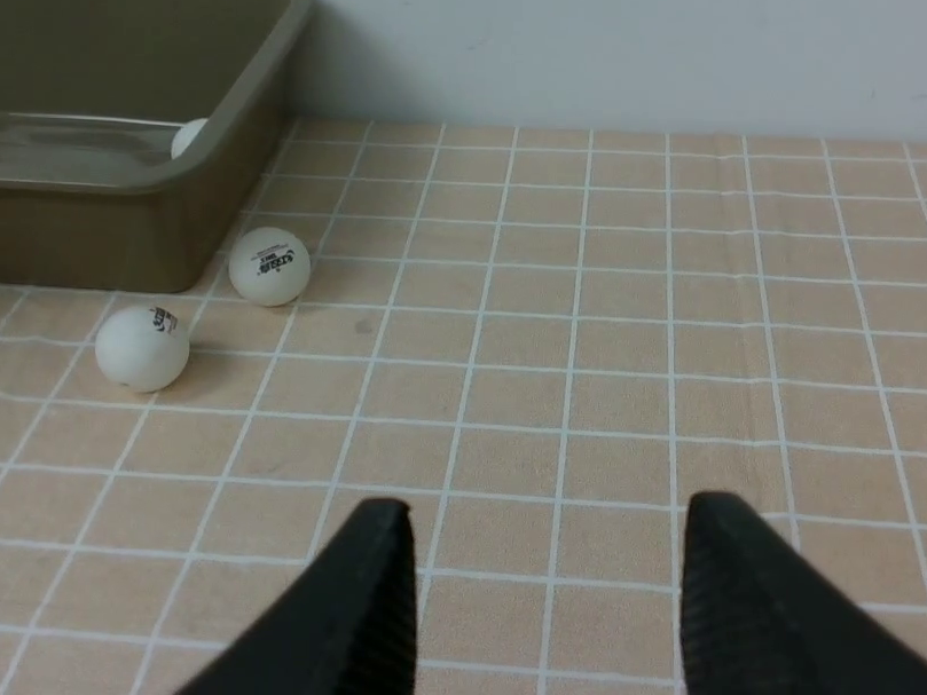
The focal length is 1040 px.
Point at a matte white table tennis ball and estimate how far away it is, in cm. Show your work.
Location: (270, 255)
Edges: (228, 266), (309, 266)
Size in the image = 309 - 228 = 81 px
True size ≈ 3.9 cm
Depth = focal length × true size / size in the image = 1040 × 3.9 / 81 = 50.1 cm
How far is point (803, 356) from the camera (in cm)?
49.8
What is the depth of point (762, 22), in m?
0.610
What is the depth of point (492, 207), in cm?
59.9
